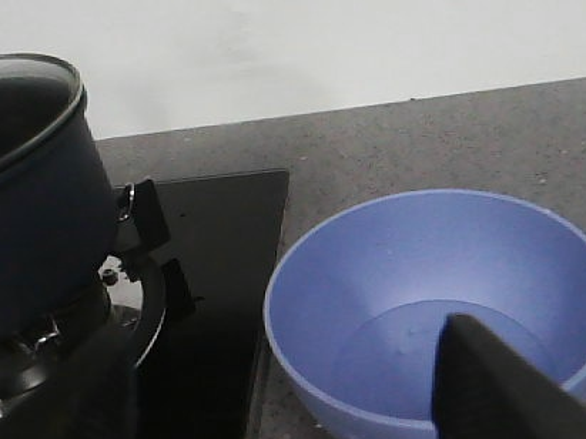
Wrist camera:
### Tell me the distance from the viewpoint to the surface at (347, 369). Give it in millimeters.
That's 368 mm.

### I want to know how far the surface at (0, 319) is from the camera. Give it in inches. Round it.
13 in, roughly.

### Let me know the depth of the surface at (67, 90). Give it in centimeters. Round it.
The camera is 36 cm from the surface at (67, 90).

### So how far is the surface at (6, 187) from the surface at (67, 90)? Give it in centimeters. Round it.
Around 8 cm, point to point.

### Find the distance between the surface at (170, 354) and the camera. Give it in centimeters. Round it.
Depth: 40 cm.

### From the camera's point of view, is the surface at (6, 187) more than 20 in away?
No.

